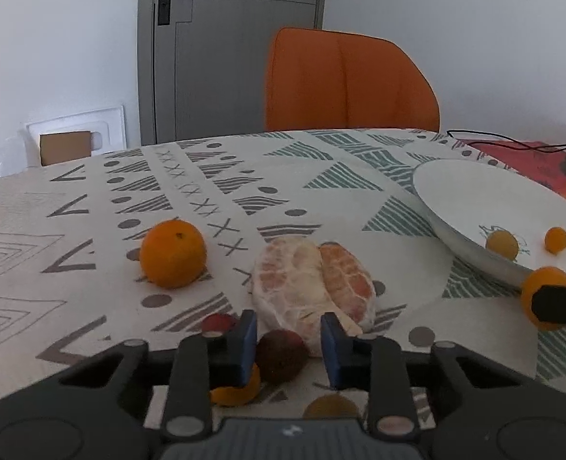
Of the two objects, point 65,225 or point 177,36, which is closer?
point 65,225

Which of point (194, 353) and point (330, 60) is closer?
point (194, 353)

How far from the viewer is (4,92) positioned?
110.1 centimetres

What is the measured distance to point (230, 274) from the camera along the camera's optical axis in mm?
222

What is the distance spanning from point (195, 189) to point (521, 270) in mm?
268

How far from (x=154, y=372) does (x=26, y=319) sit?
14.0cm

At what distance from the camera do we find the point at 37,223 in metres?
0.26

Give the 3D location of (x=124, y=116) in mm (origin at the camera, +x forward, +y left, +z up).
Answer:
(1428, 701, 503)

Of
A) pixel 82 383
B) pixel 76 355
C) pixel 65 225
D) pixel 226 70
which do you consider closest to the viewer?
pixel 82 383

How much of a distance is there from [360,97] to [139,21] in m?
1.06

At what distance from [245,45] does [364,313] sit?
63.07 inches

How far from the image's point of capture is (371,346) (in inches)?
3.89

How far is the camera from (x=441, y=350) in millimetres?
90

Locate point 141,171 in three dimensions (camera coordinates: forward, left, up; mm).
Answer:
(349, 146, 61)

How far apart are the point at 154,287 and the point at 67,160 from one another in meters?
1.46

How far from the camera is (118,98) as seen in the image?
4.527 feet

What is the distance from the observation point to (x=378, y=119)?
2.686ft

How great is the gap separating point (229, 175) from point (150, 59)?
1.31 meters

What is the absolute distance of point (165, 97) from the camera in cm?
146.2

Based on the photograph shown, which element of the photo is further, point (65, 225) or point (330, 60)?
point (330, 60)

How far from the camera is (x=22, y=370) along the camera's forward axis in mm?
138

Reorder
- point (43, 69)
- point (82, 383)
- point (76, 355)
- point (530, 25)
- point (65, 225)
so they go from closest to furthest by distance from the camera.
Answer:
point (82, 383) < point (76, 355) < point (65, 225) < point (530, 25) < point (43, 69)

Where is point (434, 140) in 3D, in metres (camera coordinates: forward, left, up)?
(0.524, -0.241, 0.143)
